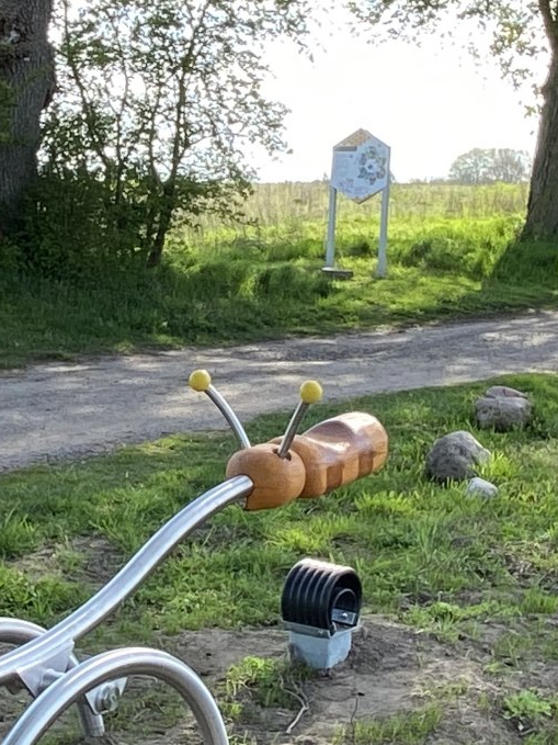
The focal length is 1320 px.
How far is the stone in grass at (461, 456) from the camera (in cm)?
559.0
